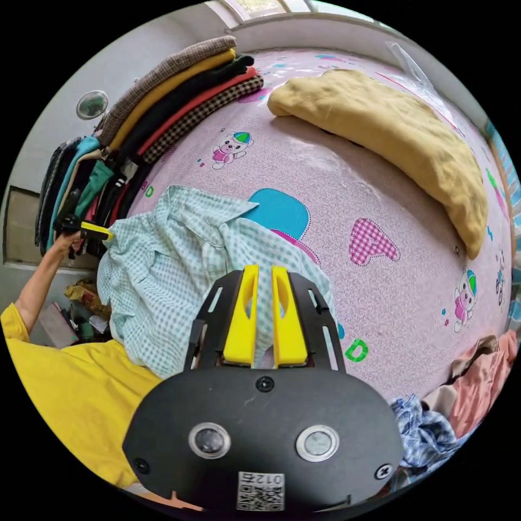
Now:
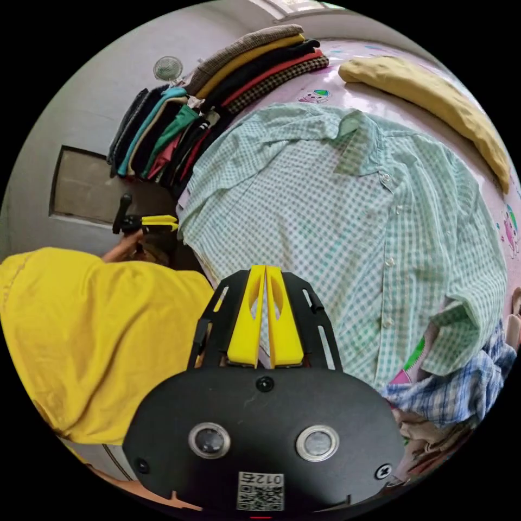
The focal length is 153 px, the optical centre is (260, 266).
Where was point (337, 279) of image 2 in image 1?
hidden
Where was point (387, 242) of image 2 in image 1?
hidden
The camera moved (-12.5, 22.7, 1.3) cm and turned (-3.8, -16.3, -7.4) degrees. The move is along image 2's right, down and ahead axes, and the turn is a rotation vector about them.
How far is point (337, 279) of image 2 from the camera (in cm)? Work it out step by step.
Match in image 1: hidden, so can't triangulate
Depth by eye ≈ 25.3 cm
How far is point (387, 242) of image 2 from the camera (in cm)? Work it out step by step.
Match in image 1: hidden, so can't triangulate
Depth by eye ≈ 20.7 cm
